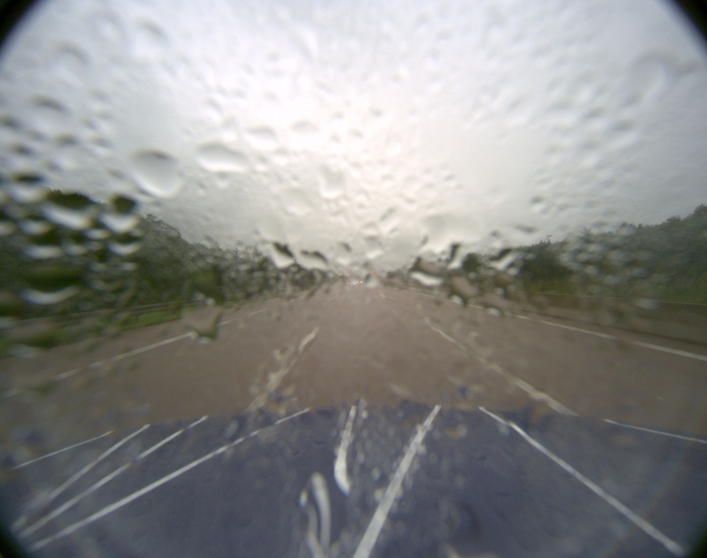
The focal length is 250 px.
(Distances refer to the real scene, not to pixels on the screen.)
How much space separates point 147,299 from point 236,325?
2888cm

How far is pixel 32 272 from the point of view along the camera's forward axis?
19.5m

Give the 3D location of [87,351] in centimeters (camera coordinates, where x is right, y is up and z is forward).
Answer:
(-708, -185, 658)

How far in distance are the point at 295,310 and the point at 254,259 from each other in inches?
2087

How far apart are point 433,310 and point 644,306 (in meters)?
6.91

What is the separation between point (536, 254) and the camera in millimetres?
76588

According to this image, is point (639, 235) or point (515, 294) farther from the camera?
point (639, 235)

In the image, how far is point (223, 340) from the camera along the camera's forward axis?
732cm

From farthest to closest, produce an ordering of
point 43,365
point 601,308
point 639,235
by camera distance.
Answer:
point 639,235
point 601,308
point 43,365

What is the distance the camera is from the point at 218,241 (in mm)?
65820

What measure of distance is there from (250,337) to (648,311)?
10.4m

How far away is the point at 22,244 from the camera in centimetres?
1906

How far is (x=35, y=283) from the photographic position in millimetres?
17699

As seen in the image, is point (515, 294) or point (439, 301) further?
point (439, 301)

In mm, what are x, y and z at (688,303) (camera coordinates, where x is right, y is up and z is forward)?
(8609, -561, 6403)

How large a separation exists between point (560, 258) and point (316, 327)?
81.9 m

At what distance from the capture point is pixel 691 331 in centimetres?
519

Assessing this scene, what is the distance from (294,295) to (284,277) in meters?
47.9

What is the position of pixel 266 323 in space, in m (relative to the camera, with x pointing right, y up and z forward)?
(-3.60, -1.68, 10.13)

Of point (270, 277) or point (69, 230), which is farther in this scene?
point (270, 277)

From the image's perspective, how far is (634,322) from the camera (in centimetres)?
629

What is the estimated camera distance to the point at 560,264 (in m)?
66.6

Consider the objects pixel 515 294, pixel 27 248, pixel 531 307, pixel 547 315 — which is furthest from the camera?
pixel 27 248
